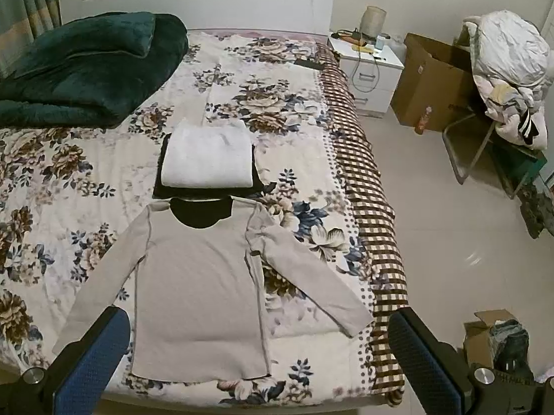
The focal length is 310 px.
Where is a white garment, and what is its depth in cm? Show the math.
Location: (204, 155)
Endpoints: (165, 153), (252, 153)
Size in the image = 252 - 165 = 87 px
True size: about 22.2 cm
Depth = focal length * true size / size in the image = 310 * 22.2 / 87 = 79.1 cm
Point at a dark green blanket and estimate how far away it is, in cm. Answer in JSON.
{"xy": [84, 76], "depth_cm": 92.2}
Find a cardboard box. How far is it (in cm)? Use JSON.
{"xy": [437, 74], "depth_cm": 141.5}
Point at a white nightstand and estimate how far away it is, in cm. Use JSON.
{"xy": [373, 76], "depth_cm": 152.9}
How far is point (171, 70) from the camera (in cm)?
118.1
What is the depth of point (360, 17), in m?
1.50
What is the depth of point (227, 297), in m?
0.64
